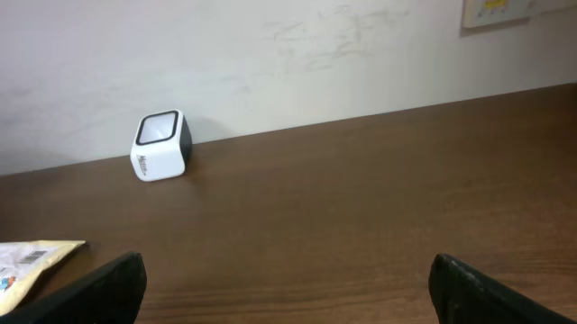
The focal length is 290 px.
**the depth at the packet? Roughly is fine.**
34 centimetres.

**How far do I need to slide sideways to line up with the packet? Roughly is fine.**
31 centimetres to the left.

